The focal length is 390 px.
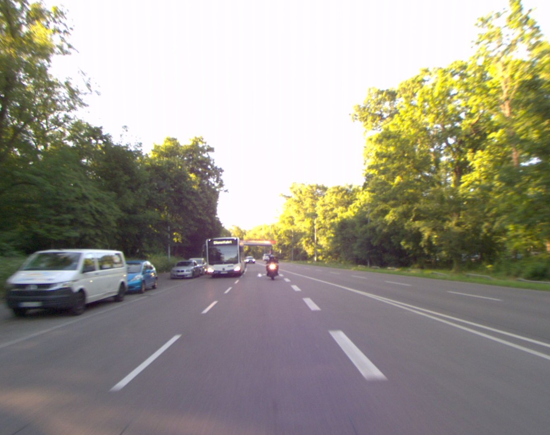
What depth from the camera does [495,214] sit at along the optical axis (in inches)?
1123

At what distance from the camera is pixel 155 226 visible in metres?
32.6

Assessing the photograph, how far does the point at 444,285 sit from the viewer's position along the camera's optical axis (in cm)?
1784

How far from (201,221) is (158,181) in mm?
19734

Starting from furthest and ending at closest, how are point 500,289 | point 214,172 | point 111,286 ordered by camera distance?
point 214,172, point 500,289, point 111,286

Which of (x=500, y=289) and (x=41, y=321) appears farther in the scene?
(x=500, y=289)

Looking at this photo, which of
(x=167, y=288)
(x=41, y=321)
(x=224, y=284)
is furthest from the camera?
(x=224, y=284)

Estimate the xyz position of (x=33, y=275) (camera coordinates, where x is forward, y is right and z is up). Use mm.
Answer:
(10736, -6814, -1666)

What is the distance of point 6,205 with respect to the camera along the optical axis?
68.0 ft

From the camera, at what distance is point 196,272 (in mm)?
29629

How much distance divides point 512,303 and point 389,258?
27.0 m

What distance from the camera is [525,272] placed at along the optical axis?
20437mm

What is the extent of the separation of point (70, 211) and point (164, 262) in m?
18.2

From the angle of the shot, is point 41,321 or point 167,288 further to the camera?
point 167,288

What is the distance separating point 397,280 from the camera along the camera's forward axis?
21627 millimetres

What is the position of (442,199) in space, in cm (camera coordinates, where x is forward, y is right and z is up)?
(3377, 1427, 141)

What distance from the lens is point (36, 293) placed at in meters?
10.2

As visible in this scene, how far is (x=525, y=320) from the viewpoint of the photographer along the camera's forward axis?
868cm

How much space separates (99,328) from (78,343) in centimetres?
164

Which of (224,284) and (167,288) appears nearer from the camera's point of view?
(167,288)

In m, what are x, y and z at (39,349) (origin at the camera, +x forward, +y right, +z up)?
(7.24, -4.59, -2.58)

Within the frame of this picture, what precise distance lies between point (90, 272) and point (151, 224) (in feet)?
71.4

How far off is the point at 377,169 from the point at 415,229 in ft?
25.1
